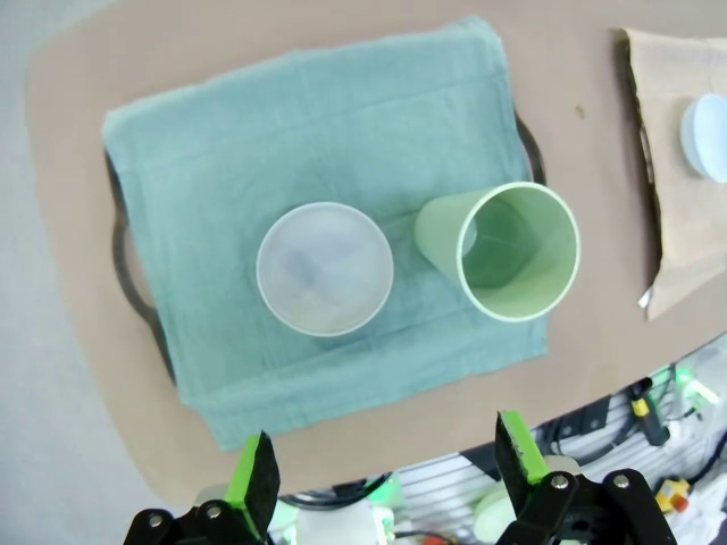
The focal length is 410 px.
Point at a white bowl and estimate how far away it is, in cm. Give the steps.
Pixel: (324, 256)
Edges: (257, 269), (392, 269)
Span in the image = 392 − 257 = 135 px
True span ≈ 12.4 cm
Distance from the camera = focal length × true span ÷ span in the image = 410 × 12.4 ÷ 135 = 37.7 cm
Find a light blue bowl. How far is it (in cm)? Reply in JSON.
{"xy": [695, 144], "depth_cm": 37.4}
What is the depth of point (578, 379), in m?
0.500
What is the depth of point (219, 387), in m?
0.400
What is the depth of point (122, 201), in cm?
34.9
